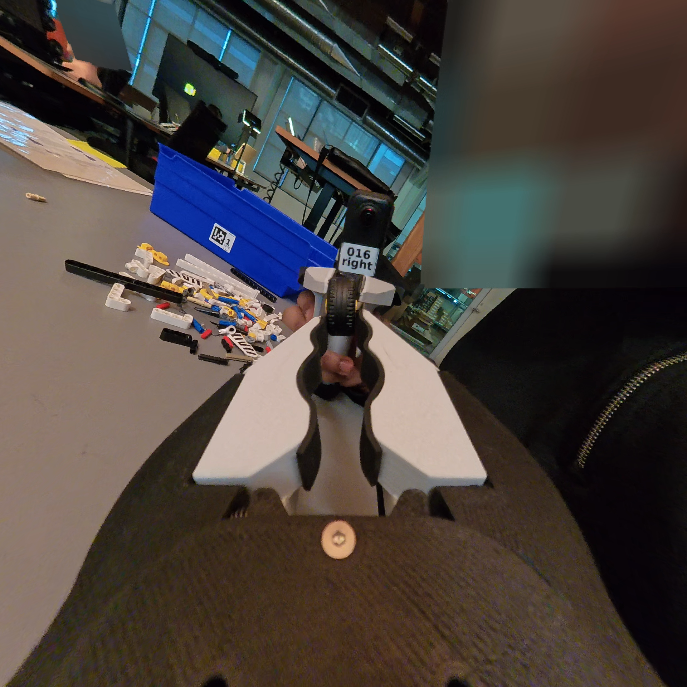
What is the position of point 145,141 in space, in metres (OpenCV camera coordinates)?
(-1.582, -1.613, 2.297)

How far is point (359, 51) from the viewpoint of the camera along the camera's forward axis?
383.4 centimetres

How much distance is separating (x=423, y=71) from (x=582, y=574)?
16.853ft

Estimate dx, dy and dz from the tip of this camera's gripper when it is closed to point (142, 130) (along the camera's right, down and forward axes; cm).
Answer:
(-151.1, -158.2, 201.1)

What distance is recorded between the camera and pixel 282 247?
0.448 m

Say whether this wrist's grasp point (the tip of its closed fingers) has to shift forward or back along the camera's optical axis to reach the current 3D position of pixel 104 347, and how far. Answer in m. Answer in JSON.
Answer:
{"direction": "forward", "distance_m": 0.043}

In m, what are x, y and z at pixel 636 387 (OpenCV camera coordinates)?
(0.158, 0.024, 0.155)

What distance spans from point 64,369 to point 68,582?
0.114m

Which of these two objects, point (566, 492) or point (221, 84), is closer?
point (566, 492)

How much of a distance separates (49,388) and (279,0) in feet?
19.633

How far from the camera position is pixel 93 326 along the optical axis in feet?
0.676

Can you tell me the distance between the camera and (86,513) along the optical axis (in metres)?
0.119

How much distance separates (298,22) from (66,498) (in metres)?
5.970

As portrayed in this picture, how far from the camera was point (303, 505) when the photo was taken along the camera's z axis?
0.179 metres

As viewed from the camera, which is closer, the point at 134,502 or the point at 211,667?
the point at 211,667

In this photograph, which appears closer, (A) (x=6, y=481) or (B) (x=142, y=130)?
(A) (x=6, y=481)

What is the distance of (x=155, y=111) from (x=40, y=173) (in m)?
6.182

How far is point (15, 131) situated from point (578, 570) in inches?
30.06

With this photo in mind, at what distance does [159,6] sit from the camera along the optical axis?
493.4 centimetres

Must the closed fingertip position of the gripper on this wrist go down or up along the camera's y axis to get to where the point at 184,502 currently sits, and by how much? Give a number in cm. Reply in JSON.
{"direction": "down", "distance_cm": 4.7}

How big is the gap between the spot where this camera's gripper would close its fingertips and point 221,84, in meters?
6.457

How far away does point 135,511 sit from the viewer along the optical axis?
0.189 feet

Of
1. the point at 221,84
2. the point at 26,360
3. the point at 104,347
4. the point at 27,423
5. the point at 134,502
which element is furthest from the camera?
the point at 221,84

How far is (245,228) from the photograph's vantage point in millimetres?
452

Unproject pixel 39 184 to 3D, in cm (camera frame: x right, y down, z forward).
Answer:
(-36.1, -18.9, 34.2)

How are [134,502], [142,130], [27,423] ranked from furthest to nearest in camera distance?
[142,130]
[27,423]
[134,502]

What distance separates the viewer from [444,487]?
0.206 ft
